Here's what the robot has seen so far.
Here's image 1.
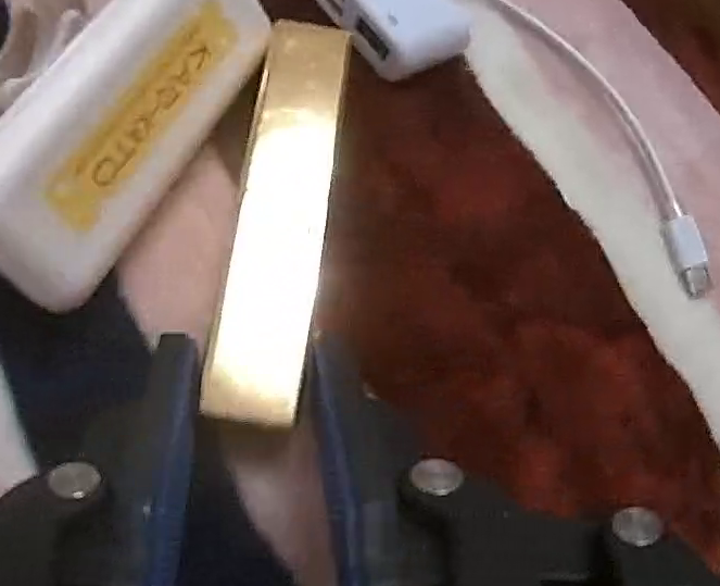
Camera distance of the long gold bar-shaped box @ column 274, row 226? 12.6 centimetres
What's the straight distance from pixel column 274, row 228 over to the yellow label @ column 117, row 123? 3.6 centimetres
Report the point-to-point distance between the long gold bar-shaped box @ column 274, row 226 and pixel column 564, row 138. 9.1 centimetres
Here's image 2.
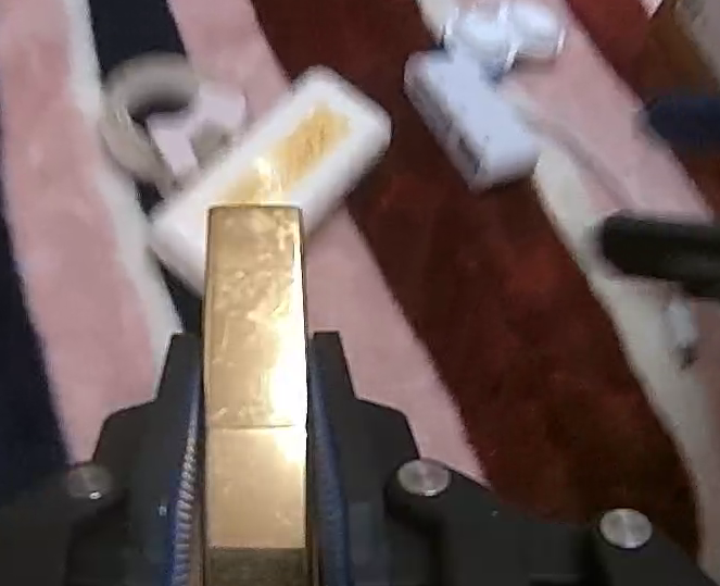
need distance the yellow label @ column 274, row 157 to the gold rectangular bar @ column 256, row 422 10.5 centimetres
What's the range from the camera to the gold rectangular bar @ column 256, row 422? 11.2 centimetres
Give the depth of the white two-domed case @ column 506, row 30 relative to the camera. 26.1 centimetres
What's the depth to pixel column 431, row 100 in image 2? 23.3 centimetres
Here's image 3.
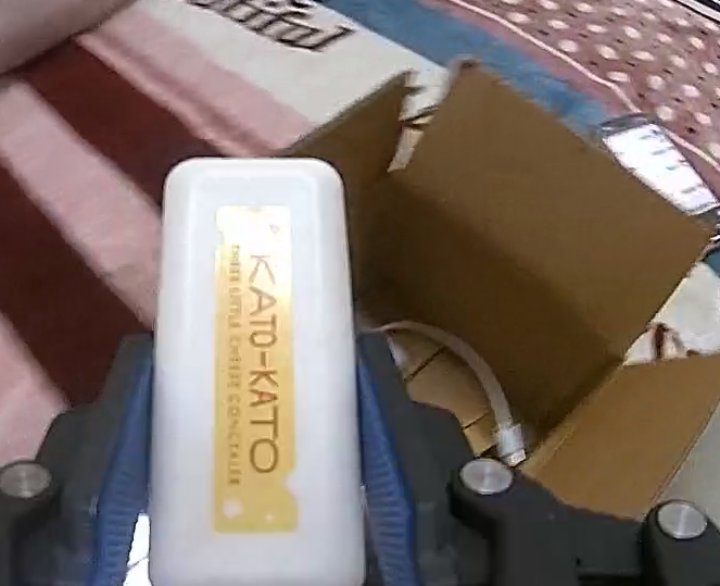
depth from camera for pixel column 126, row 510 9.0 centimetres
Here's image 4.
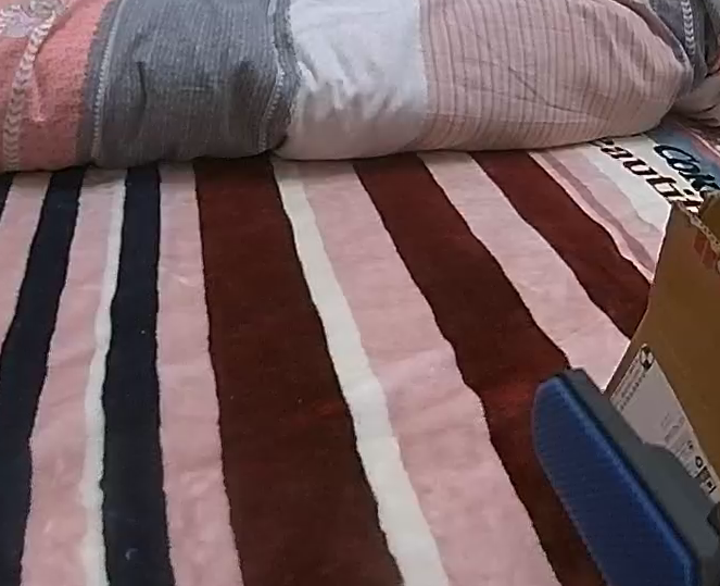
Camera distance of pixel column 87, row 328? 41.6 centimetres
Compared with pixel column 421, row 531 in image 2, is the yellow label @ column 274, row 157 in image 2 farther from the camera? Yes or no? yes
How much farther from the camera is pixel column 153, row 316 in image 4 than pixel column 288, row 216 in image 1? 30.6 centimetres
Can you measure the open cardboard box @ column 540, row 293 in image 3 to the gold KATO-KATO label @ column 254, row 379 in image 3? 24.1 centimetres
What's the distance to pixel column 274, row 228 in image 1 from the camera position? 12.6 centimetres
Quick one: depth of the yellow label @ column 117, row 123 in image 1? 11.6 centimetres
